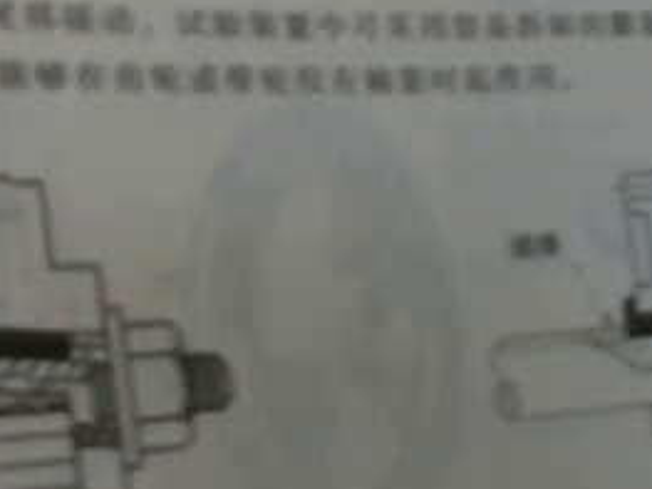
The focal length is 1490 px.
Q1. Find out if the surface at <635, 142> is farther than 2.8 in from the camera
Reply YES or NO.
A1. YES.

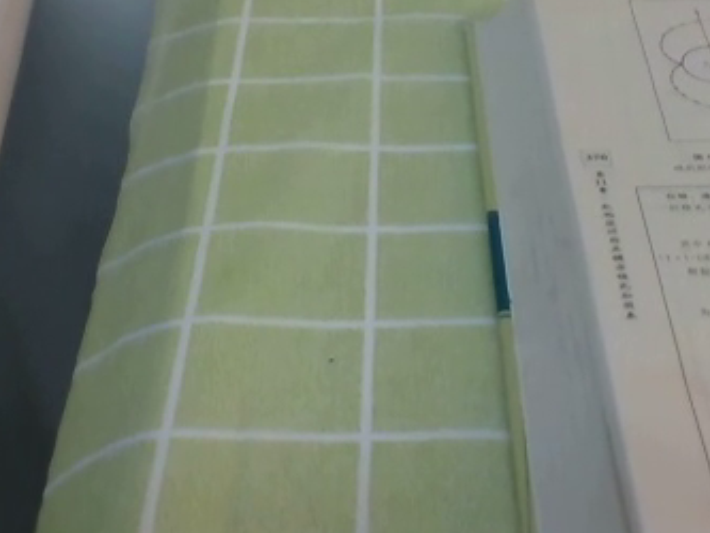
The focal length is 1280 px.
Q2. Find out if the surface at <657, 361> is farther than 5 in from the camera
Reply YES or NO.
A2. YES.

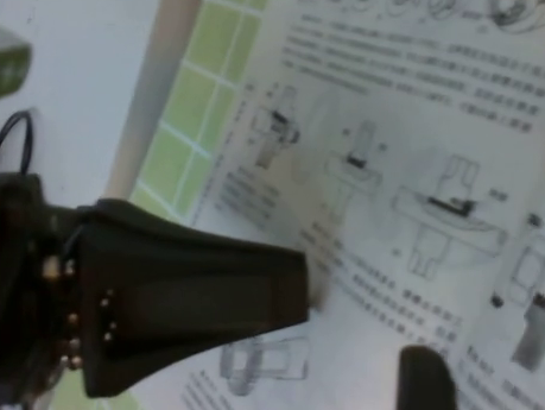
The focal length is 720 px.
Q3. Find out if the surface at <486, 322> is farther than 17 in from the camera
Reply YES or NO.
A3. NO.

